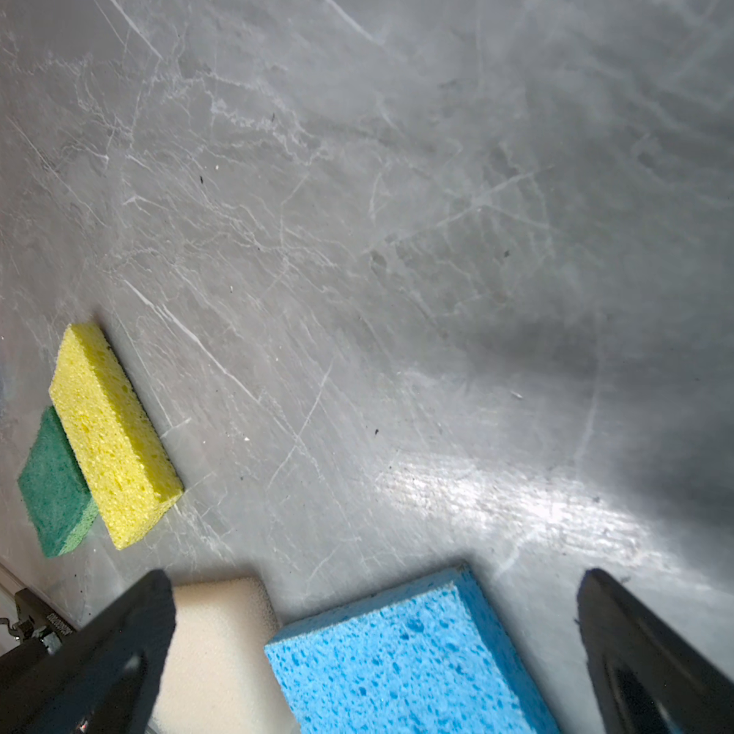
How much higher or lower than the tool line is the blue sponge at x=405, y=661, as seen by the wrist camera?

Down: 7.7 cm.

What's the left-right separation from the fingertips to the blue sponge at x=405, y=661?

Right: 1.1 cm.

How much more must the gripper move forward for its fingers to be level with the blue sponge at x=405, y=661?

2.9 cm.

